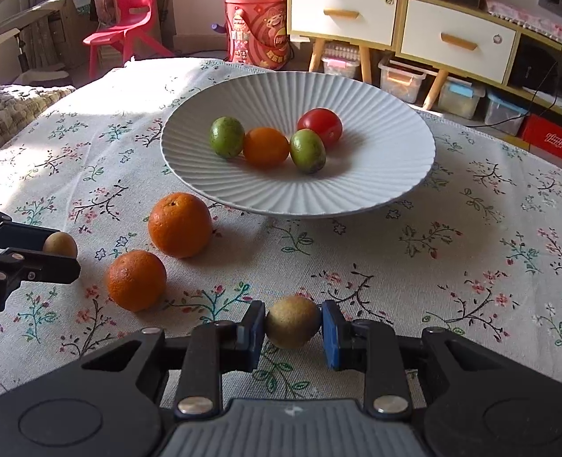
Find the distance between the white ribbed plate at <365, 192> and the pink chair at <131, 27>. Answer: 135.1 centimeters
Which sits further from the lens, the white ribbed plate at <365, 192> or the pink chair at <131, 27>? Answer: the pink chair
What is the depth value of the spot at pixel <193, 13>? Answer: 140.5 centimeters
What's the camera's distance to the spot at pixel <438, 178>? Answer: 27.1 centimeters
Depth to the spot at pixel <435, 100>, please. Answer: 101.5 centimeters
